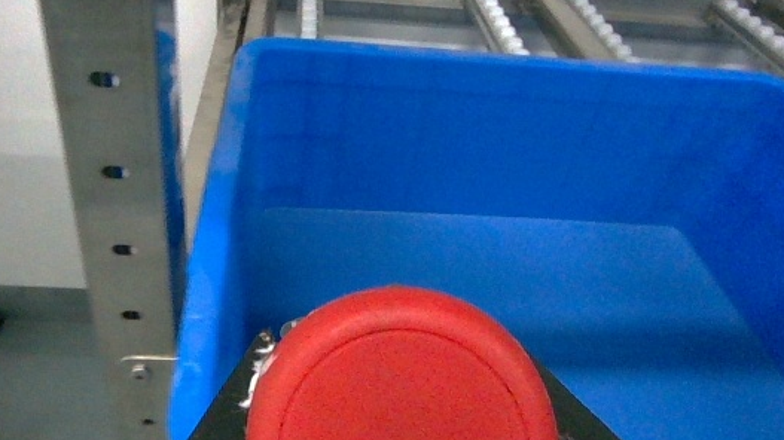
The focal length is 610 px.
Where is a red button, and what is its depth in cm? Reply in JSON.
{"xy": [402, 430], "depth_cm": 6.6}
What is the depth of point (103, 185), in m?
0.31
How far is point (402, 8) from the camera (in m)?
1.00
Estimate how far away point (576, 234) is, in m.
0.54
